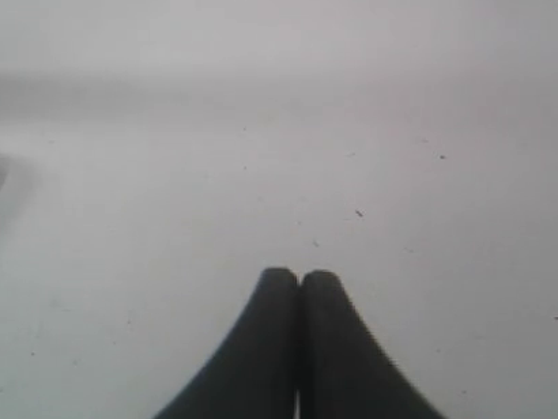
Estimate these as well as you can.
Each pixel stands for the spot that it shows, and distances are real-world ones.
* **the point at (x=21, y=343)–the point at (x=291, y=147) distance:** 191 mm
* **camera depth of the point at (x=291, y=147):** 420 mm
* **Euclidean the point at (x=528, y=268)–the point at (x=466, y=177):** 75 mm
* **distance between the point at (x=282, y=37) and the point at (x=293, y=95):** 90 mm
